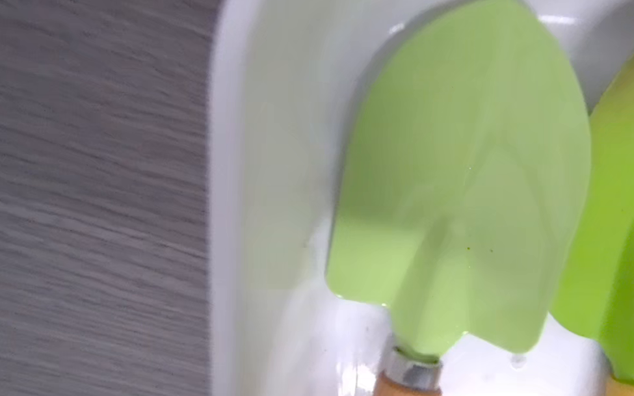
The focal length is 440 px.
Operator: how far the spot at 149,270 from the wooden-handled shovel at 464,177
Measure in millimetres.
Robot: 106 millimetres
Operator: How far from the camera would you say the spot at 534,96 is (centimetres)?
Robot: 11.4 centimetres
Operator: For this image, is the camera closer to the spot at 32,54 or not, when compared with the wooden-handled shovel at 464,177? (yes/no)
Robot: no
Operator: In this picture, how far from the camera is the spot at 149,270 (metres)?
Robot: 0.156 metres
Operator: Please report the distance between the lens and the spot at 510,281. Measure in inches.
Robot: 4.8 inches
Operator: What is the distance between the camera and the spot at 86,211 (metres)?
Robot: 0.156 metres
